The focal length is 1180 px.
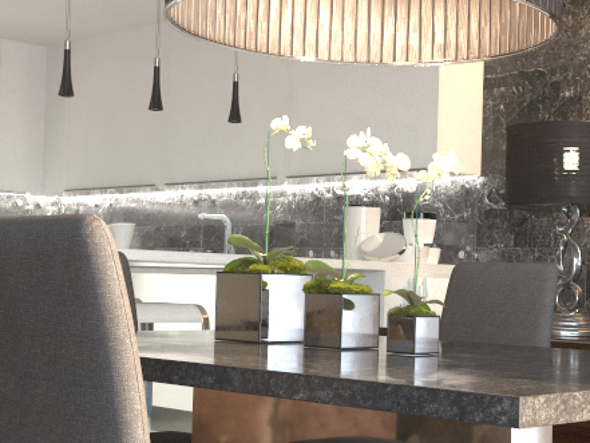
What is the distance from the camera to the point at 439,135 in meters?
5.85

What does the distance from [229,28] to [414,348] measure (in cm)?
80

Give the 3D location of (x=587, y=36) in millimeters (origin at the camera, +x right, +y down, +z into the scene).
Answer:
(1418, -893, 5635)

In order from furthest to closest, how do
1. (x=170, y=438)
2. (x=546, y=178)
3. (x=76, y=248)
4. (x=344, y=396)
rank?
(x=546, y=178), (x=170, y=438), (x=344, y=396), (x=76, y=248)

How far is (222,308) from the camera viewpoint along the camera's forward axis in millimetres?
2584

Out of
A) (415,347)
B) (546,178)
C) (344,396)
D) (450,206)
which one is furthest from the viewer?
(450,206)

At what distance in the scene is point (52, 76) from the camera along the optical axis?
852cm

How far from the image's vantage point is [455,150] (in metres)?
5.94

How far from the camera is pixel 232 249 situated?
23.6 ft

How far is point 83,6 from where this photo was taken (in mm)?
7253

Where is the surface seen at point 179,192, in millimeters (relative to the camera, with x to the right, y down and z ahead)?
(-751, -190, 7915)

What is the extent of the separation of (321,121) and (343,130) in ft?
0.59

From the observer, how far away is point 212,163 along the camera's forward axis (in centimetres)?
716

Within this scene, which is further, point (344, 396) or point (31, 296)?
point (344, 396)

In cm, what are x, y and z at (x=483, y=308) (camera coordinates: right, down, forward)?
(53, 24, 325)

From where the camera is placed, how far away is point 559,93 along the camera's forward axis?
5738mm

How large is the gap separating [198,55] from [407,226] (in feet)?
6.44

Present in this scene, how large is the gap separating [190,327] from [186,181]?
3.54ft

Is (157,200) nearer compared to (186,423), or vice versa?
(186,423)

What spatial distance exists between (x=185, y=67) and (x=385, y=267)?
2417 millimetres

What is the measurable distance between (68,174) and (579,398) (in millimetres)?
7081

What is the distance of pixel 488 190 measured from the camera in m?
6.03

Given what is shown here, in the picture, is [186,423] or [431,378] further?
[186,423]
